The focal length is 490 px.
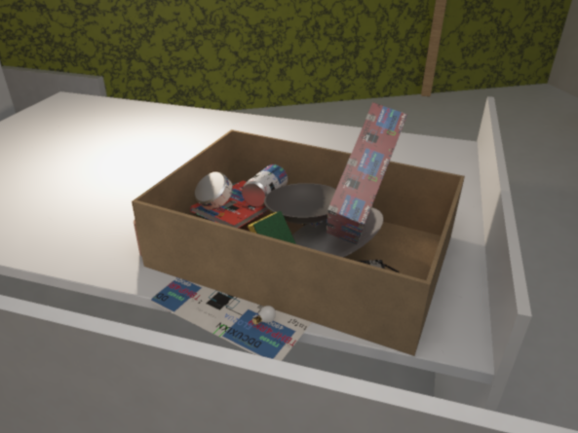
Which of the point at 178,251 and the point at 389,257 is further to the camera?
the point at 389,257

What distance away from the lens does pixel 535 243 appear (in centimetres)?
244.7

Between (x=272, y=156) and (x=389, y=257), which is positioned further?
(x=272, y=156)

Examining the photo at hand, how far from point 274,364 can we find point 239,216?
605 millimetres

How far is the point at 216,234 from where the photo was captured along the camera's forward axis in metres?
0.936

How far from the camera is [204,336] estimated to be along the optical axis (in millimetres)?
1930

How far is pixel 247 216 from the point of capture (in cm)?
110.4

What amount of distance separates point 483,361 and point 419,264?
0.274 m

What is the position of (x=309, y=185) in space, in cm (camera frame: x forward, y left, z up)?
(114.8, -4.8, 7.3)

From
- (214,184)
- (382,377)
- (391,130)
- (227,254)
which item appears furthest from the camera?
(382,377)

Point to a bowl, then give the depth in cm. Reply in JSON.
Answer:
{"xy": [301, 202], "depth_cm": 113.3}

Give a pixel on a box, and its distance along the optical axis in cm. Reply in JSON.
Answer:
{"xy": [364, 172], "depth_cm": 83.9}

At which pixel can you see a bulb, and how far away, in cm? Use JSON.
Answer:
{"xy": [265, 315], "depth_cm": 93.1}

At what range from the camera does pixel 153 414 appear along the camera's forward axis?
62.4cm

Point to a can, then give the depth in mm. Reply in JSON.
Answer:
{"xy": [263, 185], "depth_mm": 1114}

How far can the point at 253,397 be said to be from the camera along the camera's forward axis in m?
0.544

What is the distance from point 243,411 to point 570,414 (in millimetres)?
1539

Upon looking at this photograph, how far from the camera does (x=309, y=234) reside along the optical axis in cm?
111.2

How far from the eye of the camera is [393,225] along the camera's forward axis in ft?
4.009

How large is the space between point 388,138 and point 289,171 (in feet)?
1.503

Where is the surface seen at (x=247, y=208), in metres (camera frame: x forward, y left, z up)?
(1.136, 0.097, 0.018)
